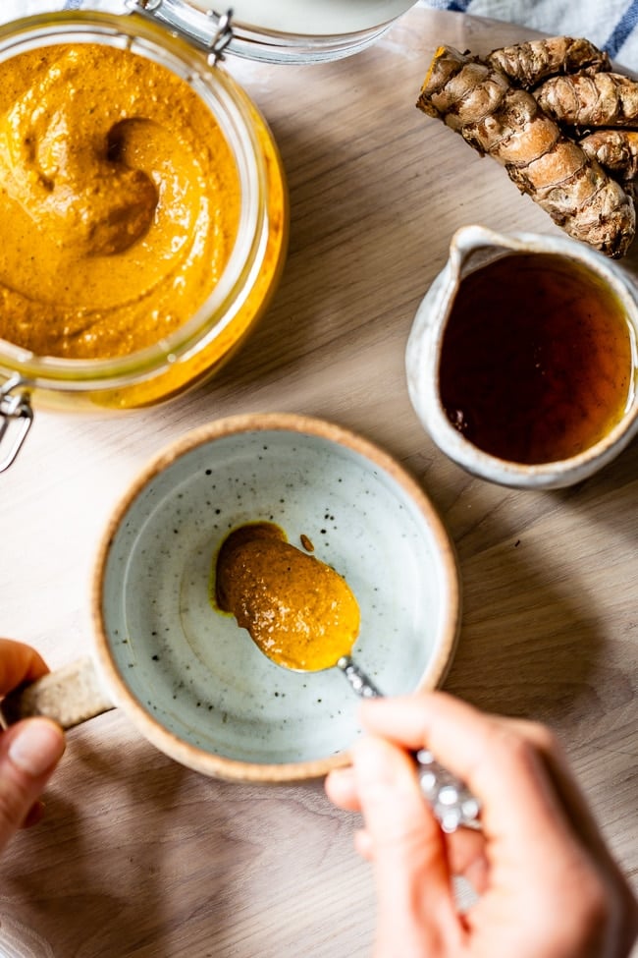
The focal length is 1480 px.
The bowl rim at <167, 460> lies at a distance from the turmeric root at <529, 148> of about 6 inches.
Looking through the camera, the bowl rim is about 17 inches away.
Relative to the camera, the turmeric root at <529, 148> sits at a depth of 17 inches.
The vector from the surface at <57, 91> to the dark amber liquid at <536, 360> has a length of 6 inches.
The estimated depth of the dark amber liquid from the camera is 18 inches.
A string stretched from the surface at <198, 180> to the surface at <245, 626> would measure 5 inches.
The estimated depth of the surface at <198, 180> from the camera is 17 inches.
